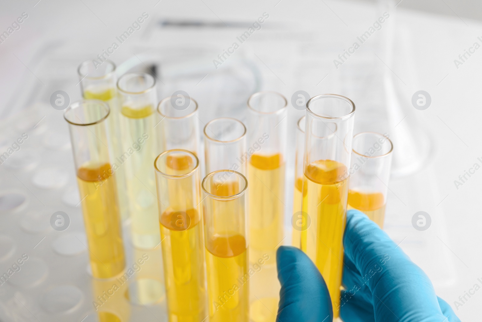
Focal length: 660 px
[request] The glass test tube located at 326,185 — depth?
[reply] 21.1 cm.
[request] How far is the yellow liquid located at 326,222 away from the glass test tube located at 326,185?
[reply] 1.4 cm.
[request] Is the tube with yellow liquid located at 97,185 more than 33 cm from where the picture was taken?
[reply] No.
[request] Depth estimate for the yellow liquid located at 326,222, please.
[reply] 21.8 cm.
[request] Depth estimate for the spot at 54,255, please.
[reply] 27.0 cm.
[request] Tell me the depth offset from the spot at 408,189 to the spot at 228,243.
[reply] -9.1 cm.
